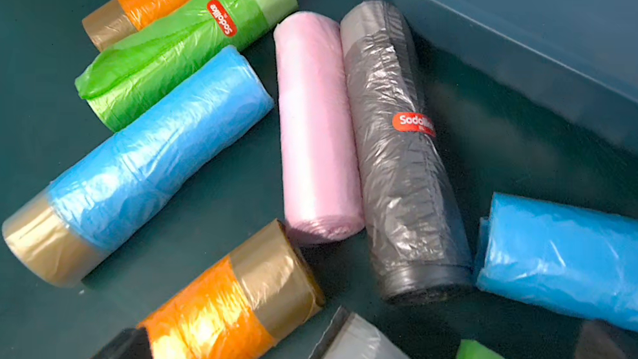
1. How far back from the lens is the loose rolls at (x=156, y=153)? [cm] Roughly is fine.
The camera is 25 centimetres from the loose rolls at (x=156, y=153).
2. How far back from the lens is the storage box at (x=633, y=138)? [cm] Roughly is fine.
The camera is 21 centimetres from the storage box at (x=633, y=138).
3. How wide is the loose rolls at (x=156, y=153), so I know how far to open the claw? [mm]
About 47 millimetres across.
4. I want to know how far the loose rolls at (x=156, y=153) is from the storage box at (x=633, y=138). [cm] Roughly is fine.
roughly 25 centimetres
